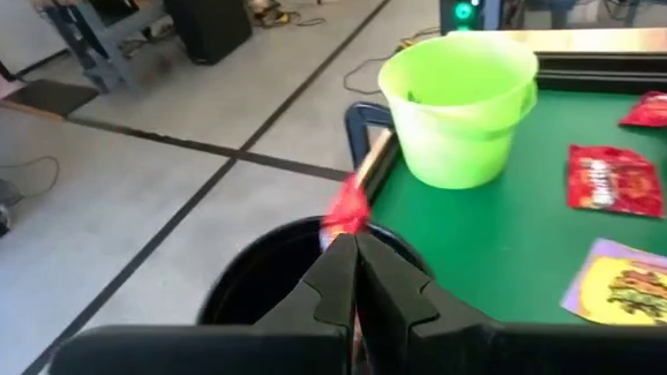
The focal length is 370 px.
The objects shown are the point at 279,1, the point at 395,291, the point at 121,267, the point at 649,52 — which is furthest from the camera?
the point at 279,1

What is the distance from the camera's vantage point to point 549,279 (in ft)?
1.03

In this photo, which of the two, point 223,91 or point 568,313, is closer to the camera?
point 568,313

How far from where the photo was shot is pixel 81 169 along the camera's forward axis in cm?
242.2

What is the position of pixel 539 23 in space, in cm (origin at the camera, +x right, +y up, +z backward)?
(116.0, 92.5, -212.0)

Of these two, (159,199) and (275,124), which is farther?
(275,124)

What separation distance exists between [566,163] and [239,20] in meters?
3.48

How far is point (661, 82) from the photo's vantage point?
43.2 centimetres

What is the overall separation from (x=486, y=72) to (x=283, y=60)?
108.45 inches

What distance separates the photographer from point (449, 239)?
1.196 feet

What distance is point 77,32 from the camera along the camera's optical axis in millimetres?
3006

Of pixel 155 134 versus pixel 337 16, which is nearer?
pixel 155 134

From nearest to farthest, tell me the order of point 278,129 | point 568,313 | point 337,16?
point 568,313
point 278,129
point 337,16

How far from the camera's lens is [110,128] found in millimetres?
2769

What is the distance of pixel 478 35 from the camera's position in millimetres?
402

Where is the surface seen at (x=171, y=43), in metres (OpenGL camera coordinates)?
(-1.674, 1.488, -3.784)

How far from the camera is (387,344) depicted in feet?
0.24

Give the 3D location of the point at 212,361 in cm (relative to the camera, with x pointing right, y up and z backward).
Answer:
(-1.2, -1.7, -3.5)

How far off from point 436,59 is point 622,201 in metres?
0.23

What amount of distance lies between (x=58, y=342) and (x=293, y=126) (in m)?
1.51

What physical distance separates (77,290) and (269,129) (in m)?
1.27

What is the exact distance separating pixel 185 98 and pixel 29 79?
2679 millimetres

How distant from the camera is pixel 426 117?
13.32 inches
